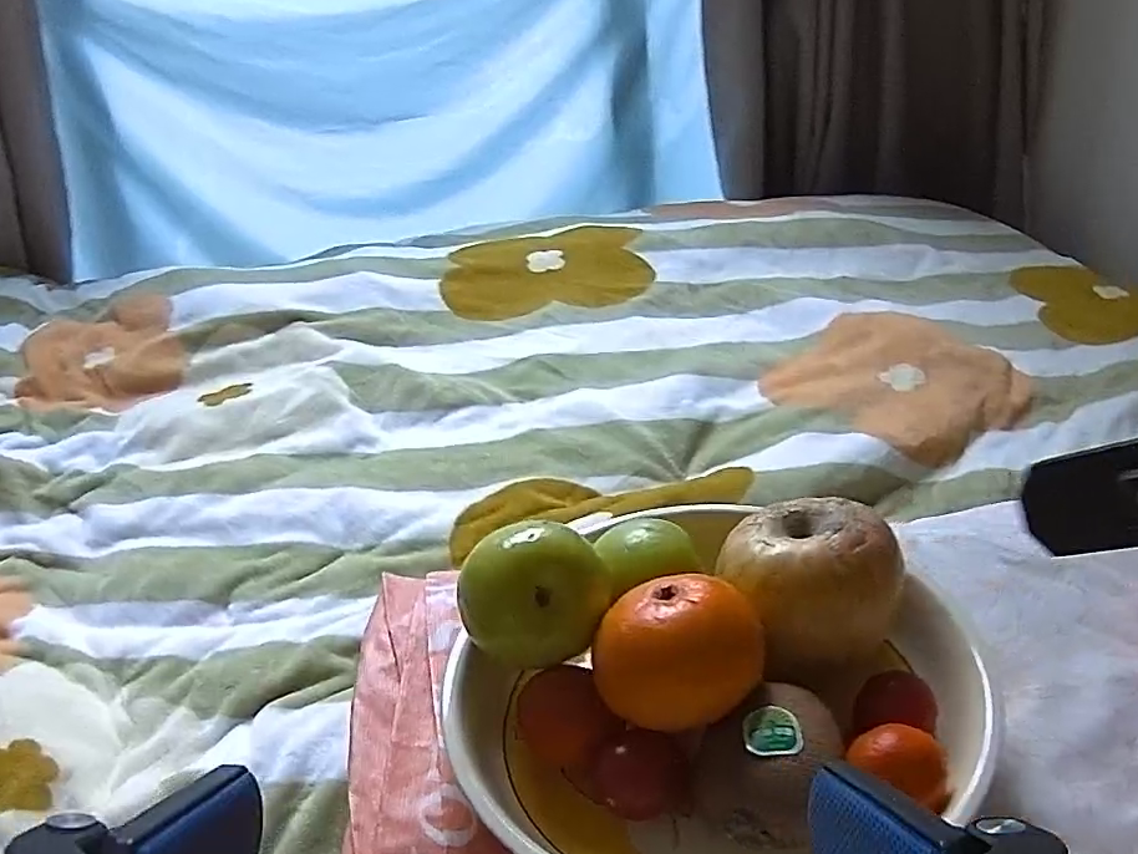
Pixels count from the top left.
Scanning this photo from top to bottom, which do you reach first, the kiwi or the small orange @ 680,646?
the small orange
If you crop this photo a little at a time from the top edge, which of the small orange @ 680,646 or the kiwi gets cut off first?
the small orange
